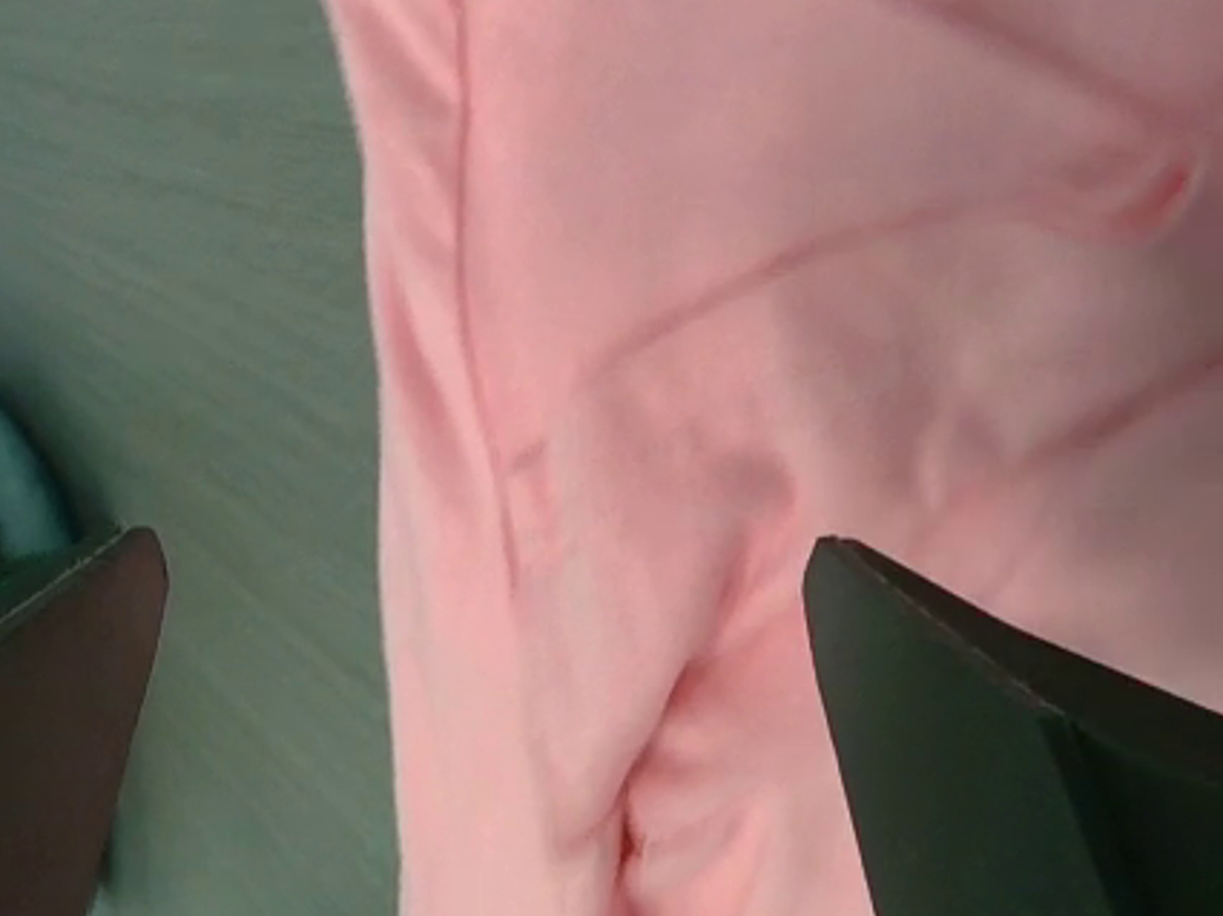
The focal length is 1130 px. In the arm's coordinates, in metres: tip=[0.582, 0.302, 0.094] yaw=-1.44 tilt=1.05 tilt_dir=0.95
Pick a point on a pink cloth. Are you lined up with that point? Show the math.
Pink cloth: at (905, 173)
Spot straight below the gripper: (785, 463)
Error right in the picture: about 0.019 m
Error up in the picture: about 0.048 m
Picture right, in the arm's axes = (cos(yaw), sin(yaw)) = (cos(-1.44), sin(-1.44)) = (0.130, -0.991)
Picture up, in the arm's axes = (-sin(yaw), cos(yaw)) = (0.991, 0.130)
Move = error right * picture right + error up * picture up = 0.019 * (0.130, -0.991) + 0.048 * (0.991, 0.130) = (0.050, -0.013) m
Goal = tip + move = (0.582, 0.302) + (0.050, -0.013) = (0.632, 0.289) m
Distance to move = sqrt(0.050^2 + (-0.013)^2) = 0.052 m
Lined up (within 0.02 m)? 0.052 >= 0.02, so no
